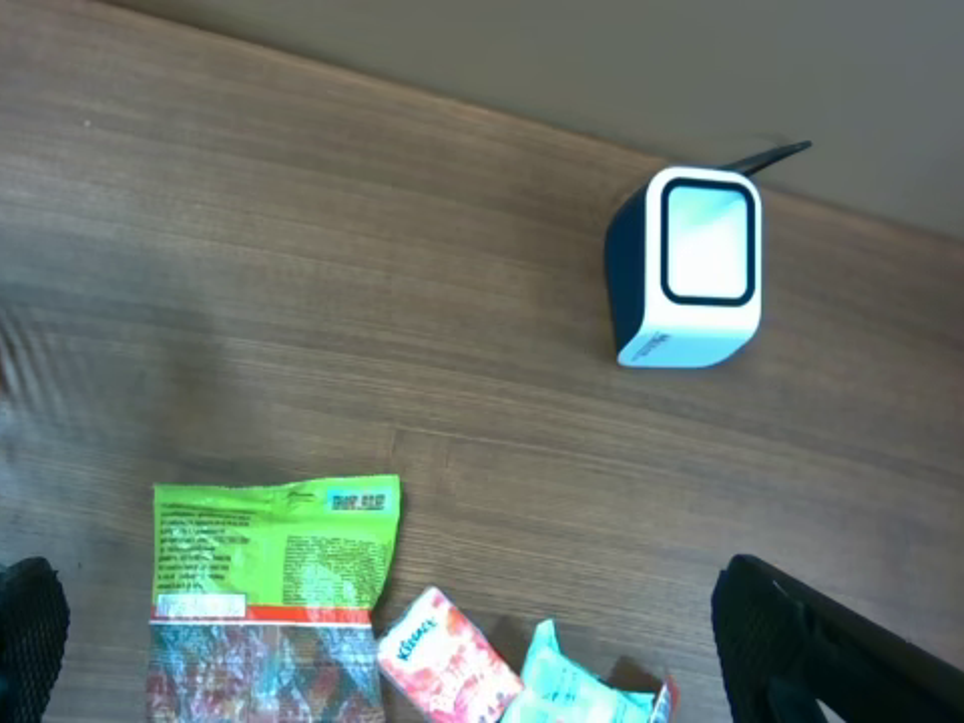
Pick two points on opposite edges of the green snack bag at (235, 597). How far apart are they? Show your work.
Physical span ≈ 12.1 cm
Opposite edges: (154, 597), (377, 599)
Apparent span = √((377 - 154)² + (599 - 597)²) = 223 px
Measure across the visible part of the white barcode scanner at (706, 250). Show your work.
Physical span ≈ 10.3 cm
Opposite edges: (612, 223), (760, 266)
Apparent span = √((760 - 612)² + (266 - 223)²) = 154 px
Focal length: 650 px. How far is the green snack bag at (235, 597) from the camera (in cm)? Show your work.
Distance from the camera = focal length · physical span / apparent span = 650 · 12.1 / 223 = 35.3 cm
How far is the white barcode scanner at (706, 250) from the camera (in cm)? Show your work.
Distance from the camera = focal length · physical span / apparent span = 650 · 10.3 / 154 = 43.5 cm
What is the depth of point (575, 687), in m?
0.362
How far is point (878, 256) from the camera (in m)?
0.565
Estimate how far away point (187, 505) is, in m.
0.368
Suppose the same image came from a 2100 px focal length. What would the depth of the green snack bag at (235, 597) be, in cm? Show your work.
Distance from the camera = focal length · physical span / apparent span = 2100 · 12.1 / 223 = 113.9 cm
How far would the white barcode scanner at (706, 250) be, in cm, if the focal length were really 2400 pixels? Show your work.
Distance from the camera = focal length · physical span / apparent span = 2400 · 10.3 / 154 = 160.5 cm
